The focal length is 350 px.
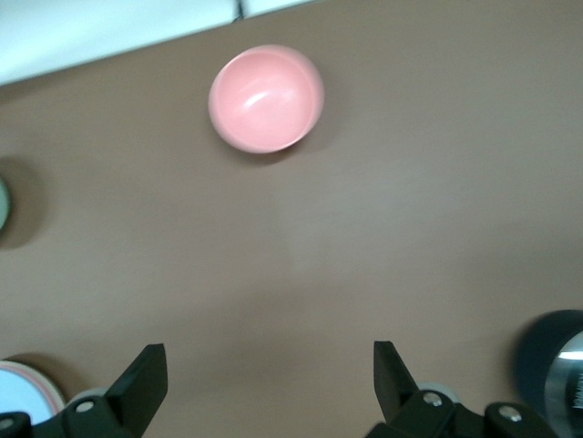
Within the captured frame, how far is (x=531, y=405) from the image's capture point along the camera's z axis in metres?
0.42

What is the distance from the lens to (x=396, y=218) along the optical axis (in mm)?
486

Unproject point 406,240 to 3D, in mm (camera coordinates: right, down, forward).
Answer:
(154, 27, 480)

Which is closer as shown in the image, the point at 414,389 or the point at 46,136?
the point at 414,389

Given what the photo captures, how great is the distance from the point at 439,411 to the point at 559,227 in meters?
0.49

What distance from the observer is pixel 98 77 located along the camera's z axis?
1.730 feet

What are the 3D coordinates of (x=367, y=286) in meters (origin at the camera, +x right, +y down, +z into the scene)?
(0.100, 0.089, 0.479)

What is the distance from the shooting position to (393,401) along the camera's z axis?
11.9 centimetres

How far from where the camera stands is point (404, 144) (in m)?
0.49

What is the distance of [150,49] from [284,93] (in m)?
0.23

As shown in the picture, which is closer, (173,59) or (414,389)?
(414,389)

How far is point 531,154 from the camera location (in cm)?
48.1

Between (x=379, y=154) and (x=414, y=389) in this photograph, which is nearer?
(x=414, y=389)

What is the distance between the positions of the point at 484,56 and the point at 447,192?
20.4 cm

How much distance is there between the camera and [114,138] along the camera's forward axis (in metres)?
0.52

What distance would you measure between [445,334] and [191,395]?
1.160 feet

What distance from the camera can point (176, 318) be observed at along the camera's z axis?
0.49 metres

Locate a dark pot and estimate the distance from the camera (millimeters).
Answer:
[556, 366], 367 millimeters
